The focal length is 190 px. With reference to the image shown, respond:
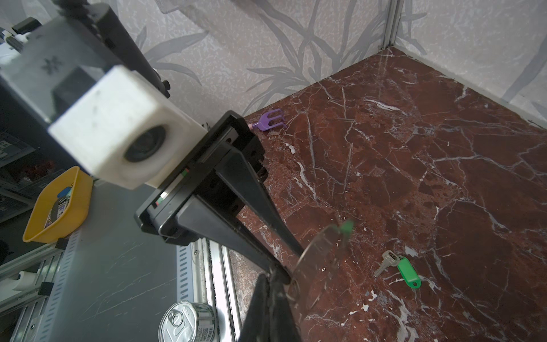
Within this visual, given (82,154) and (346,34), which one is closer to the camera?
(82,154)

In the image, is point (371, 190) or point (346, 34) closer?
point (371, 190)

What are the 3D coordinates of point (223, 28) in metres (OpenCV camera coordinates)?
(-0.123, -0.386, 0.551)

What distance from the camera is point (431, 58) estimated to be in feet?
1.948

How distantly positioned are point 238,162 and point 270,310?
3.25 inches

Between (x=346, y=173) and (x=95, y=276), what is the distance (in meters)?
0.690

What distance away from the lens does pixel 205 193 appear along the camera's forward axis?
0.137m

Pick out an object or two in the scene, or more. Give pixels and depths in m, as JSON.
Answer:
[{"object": "table", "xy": [414, 148], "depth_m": 0.450}]

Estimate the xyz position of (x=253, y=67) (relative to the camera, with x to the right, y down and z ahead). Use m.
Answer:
(-0.045, -0.329, 0.649)

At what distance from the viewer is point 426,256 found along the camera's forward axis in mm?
339

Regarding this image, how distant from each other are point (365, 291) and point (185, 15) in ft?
2.364

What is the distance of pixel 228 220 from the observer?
4.96 inches

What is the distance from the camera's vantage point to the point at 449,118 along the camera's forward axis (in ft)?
1.528

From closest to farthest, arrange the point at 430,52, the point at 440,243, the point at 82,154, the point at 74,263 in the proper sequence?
the point at 82,154
the point at 440,243
the point at 74,263
the point at 430,52

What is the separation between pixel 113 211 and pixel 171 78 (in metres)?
0.436

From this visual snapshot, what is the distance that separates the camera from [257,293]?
0.077 metres

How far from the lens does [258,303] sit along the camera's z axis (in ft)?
0.236

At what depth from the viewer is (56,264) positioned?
569 mm
